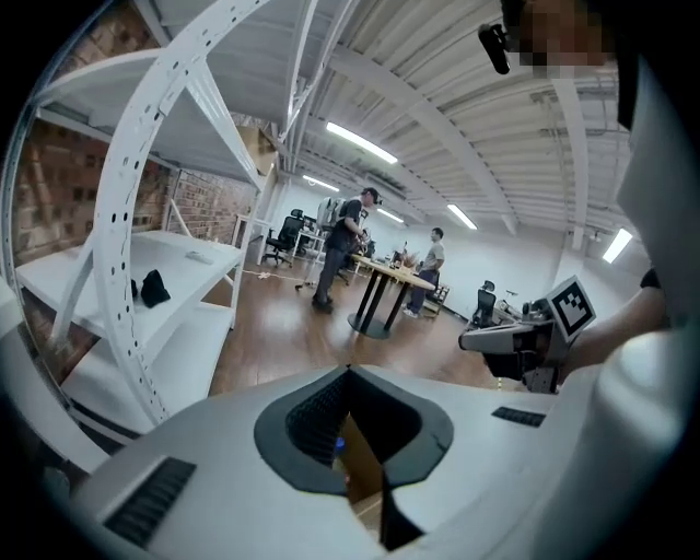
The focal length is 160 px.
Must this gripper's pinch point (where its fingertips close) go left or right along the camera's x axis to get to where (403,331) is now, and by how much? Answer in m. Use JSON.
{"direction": "right", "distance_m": 0.724}

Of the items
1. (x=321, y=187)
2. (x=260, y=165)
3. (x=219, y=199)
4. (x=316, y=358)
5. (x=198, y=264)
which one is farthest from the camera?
(x=321, y=187)

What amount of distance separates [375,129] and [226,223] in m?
2.880

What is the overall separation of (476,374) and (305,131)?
15.638ft

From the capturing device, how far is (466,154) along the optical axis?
1814 mm

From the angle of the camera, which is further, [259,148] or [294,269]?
[294,269]

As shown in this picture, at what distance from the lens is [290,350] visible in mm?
1106

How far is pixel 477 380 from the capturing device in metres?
1.399

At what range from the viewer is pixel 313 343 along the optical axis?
128.0 cm

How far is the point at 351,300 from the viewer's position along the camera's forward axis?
2647 mm

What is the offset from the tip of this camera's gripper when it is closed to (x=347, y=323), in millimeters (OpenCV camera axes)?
(-24, 462, 1723)

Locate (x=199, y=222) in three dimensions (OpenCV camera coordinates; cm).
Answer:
(-141.1, -52.4, 121.0)

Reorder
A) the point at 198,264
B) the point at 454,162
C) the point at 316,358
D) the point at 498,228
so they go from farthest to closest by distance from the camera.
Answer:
the point at 498,228
the point at 454,162
the point at 316,358
the point at 198,264

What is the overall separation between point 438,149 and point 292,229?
3089 mm

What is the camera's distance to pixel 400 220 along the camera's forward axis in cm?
491.6

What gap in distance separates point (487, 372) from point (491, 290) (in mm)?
1510

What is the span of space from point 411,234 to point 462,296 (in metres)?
2.513

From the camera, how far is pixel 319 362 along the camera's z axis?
1.099 meters

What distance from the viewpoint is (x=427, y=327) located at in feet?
8.502

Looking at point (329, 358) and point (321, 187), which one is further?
point (321, 187)

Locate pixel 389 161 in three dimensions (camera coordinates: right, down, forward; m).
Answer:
(0.662, -1.876, 2.300)

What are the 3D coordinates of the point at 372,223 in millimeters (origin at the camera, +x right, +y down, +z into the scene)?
(752, -1721, 5079)

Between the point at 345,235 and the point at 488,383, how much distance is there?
2.378m

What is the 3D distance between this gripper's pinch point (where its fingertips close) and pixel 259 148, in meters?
0.793

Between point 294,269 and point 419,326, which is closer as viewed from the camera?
point 419,326

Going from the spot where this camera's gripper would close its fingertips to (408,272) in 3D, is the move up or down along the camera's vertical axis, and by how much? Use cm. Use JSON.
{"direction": "up", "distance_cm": 10.3}

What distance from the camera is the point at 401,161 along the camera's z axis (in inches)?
119.50
